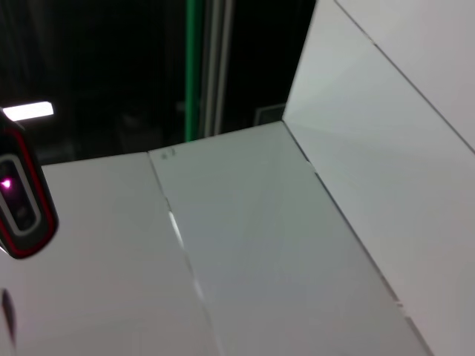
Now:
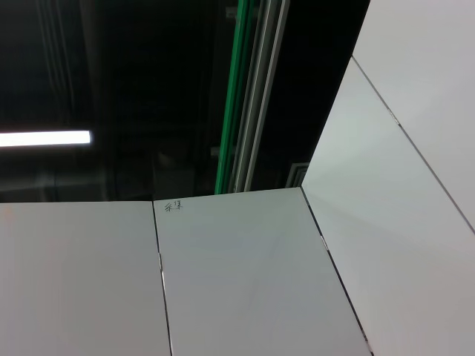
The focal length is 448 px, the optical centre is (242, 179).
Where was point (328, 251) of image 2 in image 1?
[316, 173]
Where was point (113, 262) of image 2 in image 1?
[124, 211]
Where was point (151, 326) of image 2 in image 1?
[173, 260]
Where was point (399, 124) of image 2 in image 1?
[375, 44]
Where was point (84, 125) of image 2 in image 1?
[44, 97]
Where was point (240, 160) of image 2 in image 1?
[207, 112]
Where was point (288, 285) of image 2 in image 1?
[286, 208]
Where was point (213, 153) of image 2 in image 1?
[179, 108]
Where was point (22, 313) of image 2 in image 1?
[51, 266]
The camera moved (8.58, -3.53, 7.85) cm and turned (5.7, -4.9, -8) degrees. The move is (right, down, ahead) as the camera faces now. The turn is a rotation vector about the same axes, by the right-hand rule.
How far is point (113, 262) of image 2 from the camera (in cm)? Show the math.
Same point in image 1: (124, 211)
Lens distortion: small
Without the rotation = (124, 211) rotated by (-5.7, 4.9, 8) degrees = (157, 241)
Shift in x = 157 - 113 = 44 px
Pixels from centre = 157 - 242 = -85 px
Depth = (focal length × move right - pixels from centre × move ahead) / shift = (448 × 8.58 - (-85) × 7.85) / 44 = (3843.84 - (-667.25)) / 44 = 4511.09 / 44 = 102.5 cm
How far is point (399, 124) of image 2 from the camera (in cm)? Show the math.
Same point in image 1: (375, 44)
Lens distortion: small
Without the rotation = (375, 44) rotated by (-5.7, 4.9, 8) degrees = (429, 110)
Shift in x = 429 - 399 = 30 px
Pixels from centre = 429 - 242 = 187 px
Depth = (focal length × move right - pixels from centre × move ahead) / shift = (448 × 8.58 - 187 × 7.85) / 30 = (3843.84 - 1467.95) / 30 = 2375.89 / 30 = 79.2 cm
